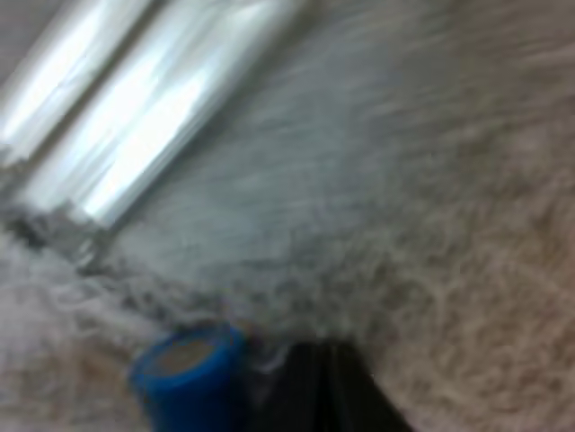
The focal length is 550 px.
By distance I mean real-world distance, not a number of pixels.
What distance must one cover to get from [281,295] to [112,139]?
48mm

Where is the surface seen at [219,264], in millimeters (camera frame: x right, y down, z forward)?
(-15, 8, 110)

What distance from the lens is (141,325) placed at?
11.3cm

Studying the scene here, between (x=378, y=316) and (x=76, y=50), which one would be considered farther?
(x=378, y=316)

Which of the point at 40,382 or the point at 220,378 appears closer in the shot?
the point at 220,378

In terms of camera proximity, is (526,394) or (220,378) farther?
(526,394)

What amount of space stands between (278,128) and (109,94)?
0.033 m

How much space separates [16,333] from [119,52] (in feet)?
0.220

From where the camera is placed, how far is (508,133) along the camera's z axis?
0.103 metres

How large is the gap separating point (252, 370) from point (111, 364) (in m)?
0.030

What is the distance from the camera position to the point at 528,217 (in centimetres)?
10.7

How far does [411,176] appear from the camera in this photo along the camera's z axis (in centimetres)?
10.6

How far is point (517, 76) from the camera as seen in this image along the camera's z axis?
0.331 feet

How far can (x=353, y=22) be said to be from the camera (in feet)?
0.323

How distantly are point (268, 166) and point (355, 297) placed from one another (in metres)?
0.032

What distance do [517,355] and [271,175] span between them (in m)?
0.064

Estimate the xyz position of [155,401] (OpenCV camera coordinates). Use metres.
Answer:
(-0.023, 0.030, 0.093)

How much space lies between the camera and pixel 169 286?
0.365 ft

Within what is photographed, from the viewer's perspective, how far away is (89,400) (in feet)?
0.389

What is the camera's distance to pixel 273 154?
10.5 cm

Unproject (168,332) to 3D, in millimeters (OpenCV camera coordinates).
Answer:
(-26, 22, 113)
